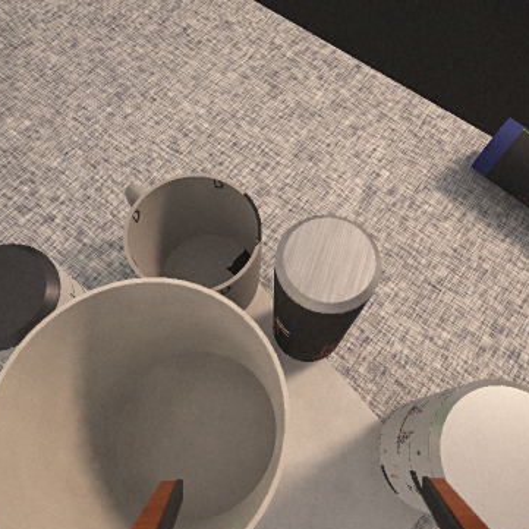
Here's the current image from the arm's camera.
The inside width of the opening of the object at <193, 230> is 3.2 in.
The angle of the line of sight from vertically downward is 23°.
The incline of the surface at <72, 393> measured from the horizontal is 89°.
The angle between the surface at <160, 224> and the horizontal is 87°.
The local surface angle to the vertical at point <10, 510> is 0°.
